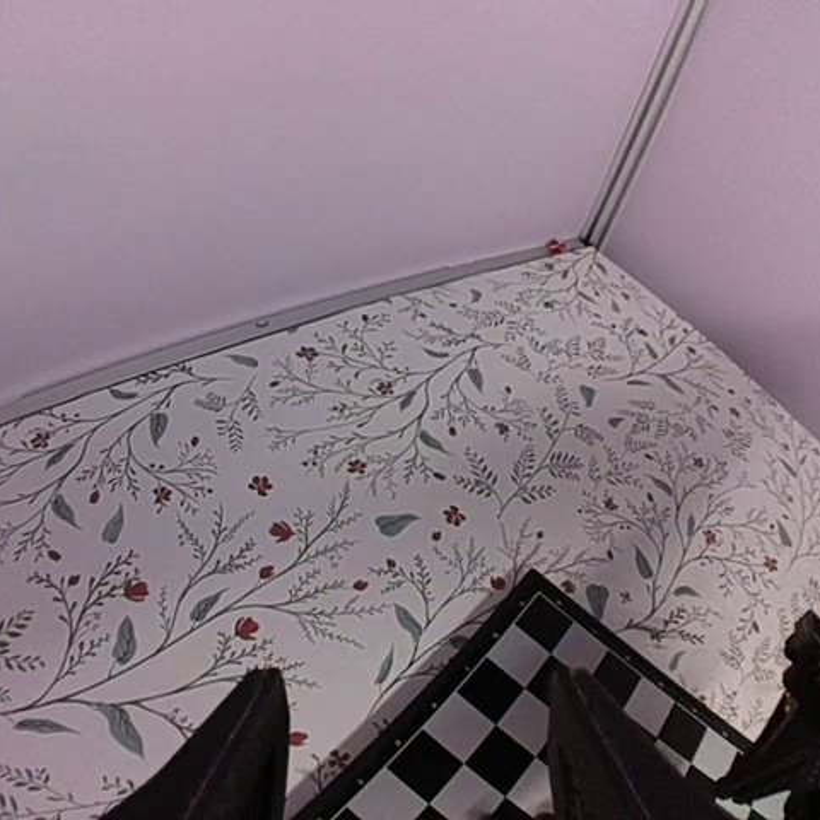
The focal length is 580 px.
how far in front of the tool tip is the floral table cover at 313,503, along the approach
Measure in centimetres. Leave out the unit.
27.1
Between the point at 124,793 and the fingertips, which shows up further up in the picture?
the fingertips
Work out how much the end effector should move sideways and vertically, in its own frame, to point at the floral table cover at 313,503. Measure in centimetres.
7.4 left, then 15.1 down
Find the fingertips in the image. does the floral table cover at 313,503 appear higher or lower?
higher
